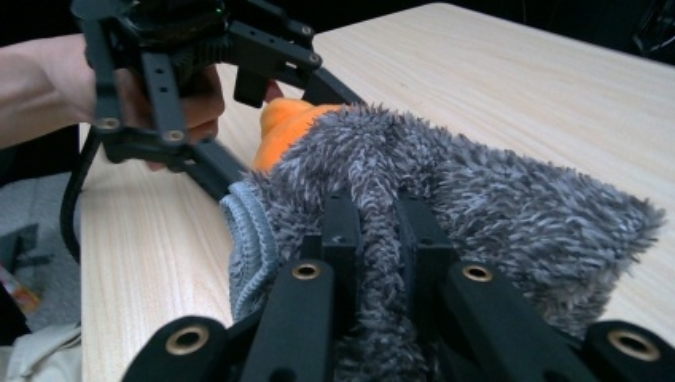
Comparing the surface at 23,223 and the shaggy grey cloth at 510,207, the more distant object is the surface at 23,223.
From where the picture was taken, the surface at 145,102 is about 17.5 centimeters away.
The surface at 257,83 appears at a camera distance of 21.3 centimeters.
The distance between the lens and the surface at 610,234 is 8.3 centimeters.
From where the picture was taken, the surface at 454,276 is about 6.8 centimeters away.
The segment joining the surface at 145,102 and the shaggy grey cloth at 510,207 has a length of 17.3 centimeters.
